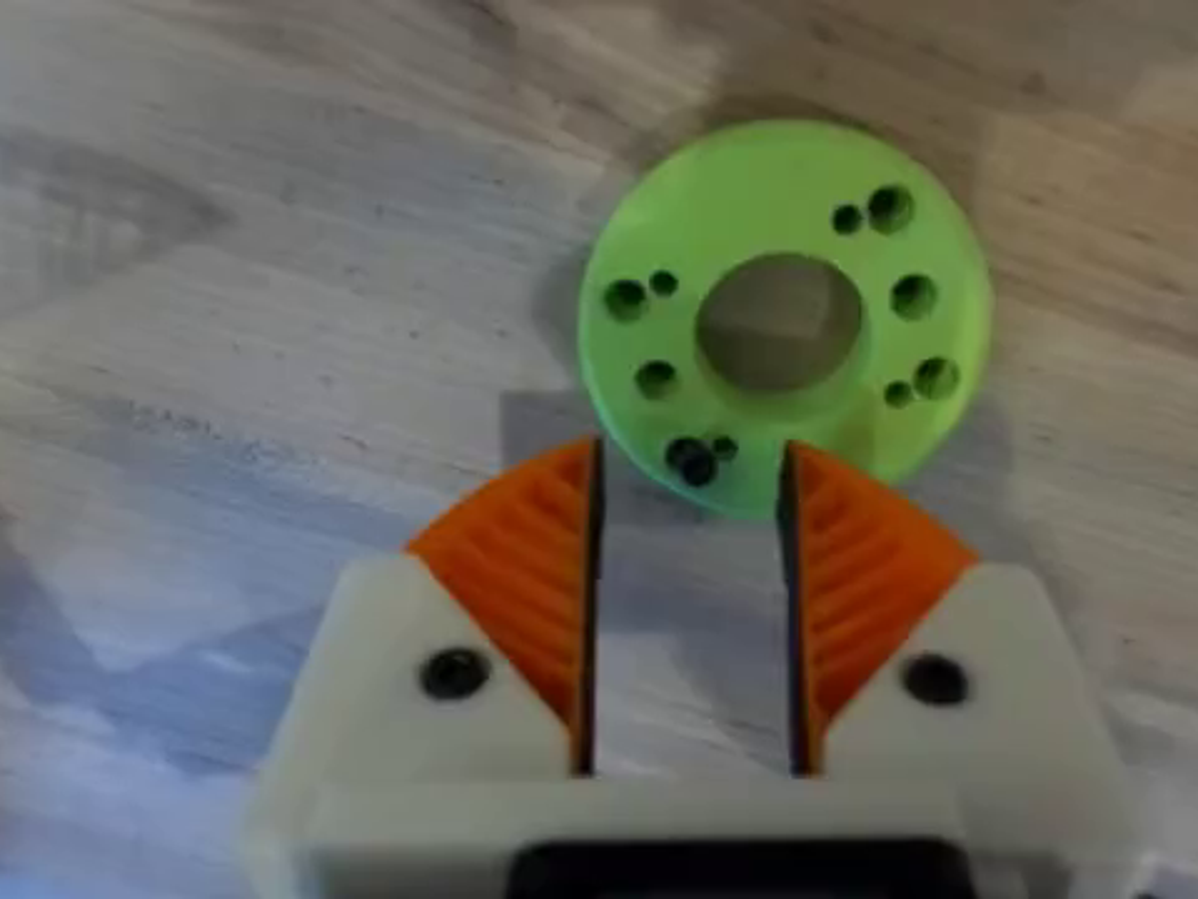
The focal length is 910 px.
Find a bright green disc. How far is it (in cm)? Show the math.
Location: (794, 188)
Endpoints: (583, 367), (983, 257)
Apparent size = sqrt((983 - 583)^2 + (367 - 257)^2) = 415 px
Physical size ≈ 8.8 cm
Depth = focal length * physical size / apparent size = 910 * 8.8 / 415 = 19.3 cm
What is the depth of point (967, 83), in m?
0.194
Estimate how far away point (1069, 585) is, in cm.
24.0
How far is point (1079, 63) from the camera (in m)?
0.192
